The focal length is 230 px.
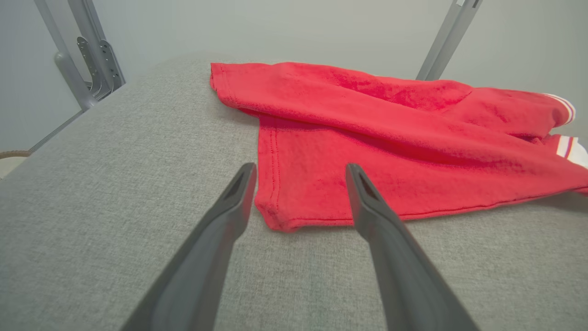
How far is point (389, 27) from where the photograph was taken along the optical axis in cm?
58.8

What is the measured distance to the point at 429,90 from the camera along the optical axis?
0.281m

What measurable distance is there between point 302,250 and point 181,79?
0.273 m

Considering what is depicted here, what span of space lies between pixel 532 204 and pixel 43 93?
3.055 feet

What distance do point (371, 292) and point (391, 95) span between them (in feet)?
0.748

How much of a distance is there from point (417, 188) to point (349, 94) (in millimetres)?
121

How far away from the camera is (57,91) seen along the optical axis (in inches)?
22.21

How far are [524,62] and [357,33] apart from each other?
1.617 ft

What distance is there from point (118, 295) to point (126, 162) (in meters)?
0.106

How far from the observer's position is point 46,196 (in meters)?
0.160

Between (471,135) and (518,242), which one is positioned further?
(471,135)

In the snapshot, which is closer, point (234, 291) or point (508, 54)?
point (234, 291)

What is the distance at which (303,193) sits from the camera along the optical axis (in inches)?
6.85

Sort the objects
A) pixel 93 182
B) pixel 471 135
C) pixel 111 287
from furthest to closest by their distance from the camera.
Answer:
pixel 471 135 → pixel 93 182 → pixel 111 287

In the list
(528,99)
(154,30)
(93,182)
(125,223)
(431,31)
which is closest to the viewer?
(125,223)

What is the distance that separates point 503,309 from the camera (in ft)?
0.445

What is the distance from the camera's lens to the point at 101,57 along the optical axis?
0.694m

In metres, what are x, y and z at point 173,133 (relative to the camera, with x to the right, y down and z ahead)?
(-0.115, -0.024, 0.215)

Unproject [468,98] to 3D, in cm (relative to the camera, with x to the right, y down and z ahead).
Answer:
(21.7, -7.4, 27.2)

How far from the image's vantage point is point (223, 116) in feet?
0.780

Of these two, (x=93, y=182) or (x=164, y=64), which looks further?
(x=164, y=64)

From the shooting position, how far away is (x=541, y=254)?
0.529 ft

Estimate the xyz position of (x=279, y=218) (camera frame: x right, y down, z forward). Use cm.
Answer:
(-1.0, 4.1, 15.5)
